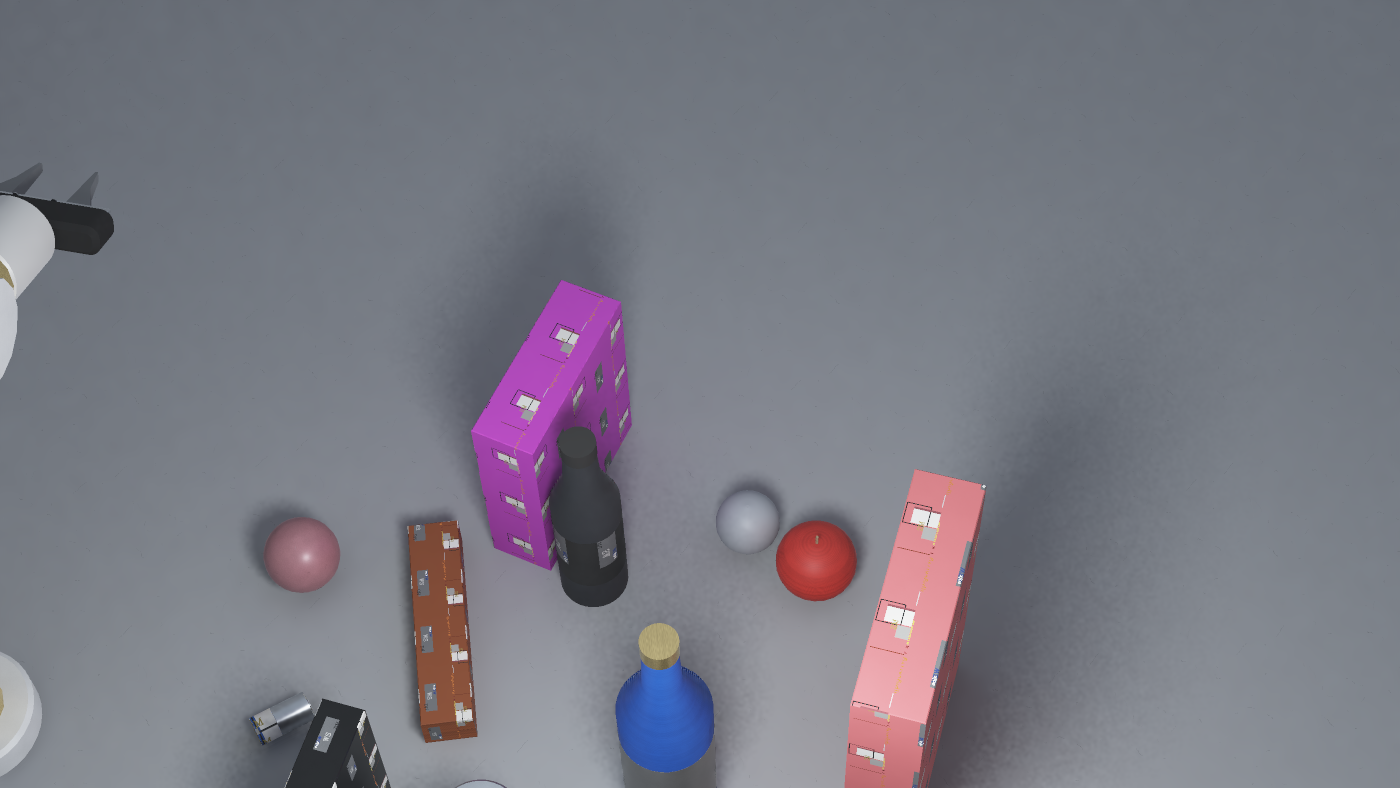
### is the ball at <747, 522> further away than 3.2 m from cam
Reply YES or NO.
NO.

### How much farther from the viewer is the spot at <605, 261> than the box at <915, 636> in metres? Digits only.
0.56

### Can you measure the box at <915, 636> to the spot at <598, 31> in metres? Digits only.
0.94

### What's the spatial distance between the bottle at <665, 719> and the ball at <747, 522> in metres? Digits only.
0.32

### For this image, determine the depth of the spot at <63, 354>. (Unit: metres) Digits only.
2.26

